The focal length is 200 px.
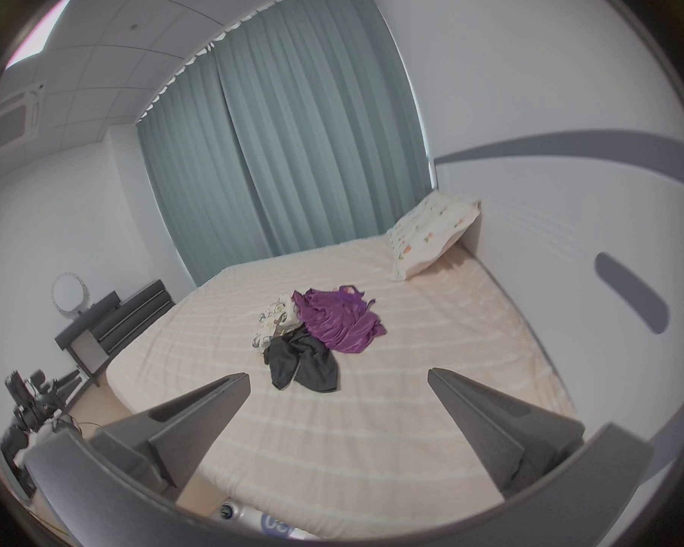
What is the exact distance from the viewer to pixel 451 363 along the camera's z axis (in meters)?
0.402

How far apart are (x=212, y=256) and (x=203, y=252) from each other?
17.3 centimetres

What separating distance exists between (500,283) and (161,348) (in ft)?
5.040

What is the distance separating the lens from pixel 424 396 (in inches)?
13.94

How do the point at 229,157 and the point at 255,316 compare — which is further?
the point at 229,157

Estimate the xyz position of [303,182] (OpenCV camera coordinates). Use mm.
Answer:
(-343, -820, 1652)

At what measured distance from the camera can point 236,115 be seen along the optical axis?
1.419 metres

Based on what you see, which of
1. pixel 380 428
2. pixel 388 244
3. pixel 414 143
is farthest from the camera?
pixel 414 143

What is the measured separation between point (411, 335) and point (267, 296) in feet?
2.461

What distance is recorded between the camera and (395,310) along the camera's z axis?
2.076ft

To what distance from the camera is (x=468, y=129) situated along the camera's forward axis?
545mm

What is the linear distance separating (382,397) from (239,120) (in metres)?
2.306

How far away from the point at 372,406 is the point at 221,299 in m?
1.143

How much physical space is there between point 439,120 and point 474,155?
1.545 feet

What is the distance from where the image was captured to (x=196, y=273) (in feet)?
8.388

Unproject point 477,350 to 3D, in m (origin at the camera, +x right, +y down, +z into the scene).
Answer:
(0.335, 0.186, 0.406)

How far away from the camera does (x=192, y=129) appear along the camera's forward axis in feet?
5.000

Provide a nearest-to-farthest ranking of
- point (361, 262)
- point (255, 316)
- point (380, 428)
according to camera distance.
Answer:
point (380, 428), point (255, 316), point (361, 262)

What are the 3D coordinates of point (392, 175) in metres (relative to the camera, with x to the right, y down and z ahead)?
(0.426, -0.812, 1.505)

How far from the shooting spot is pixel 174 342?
782mm

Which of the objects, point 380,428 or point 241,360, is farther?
point 241,360

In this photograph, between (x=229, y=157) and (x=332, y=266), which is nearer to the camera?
(x=332, y=266)

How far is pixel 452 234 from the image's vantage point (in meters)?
0.663
